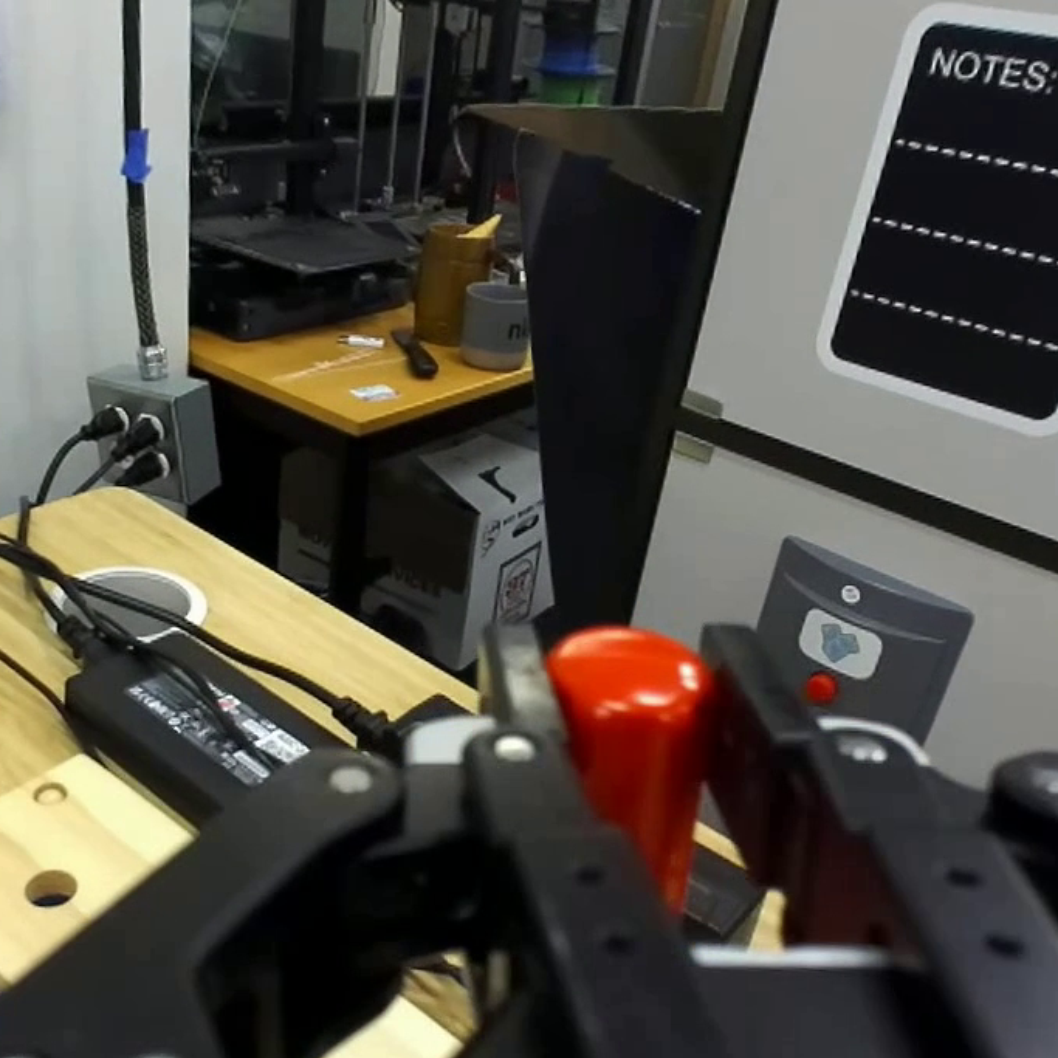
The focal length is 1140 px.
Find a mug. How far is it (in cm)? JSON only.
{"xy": [494, 299], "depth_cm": 134.6}
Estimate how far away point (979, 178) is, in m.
0.533
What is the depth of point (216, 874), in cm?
10.4
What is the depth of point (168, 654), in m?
0.577
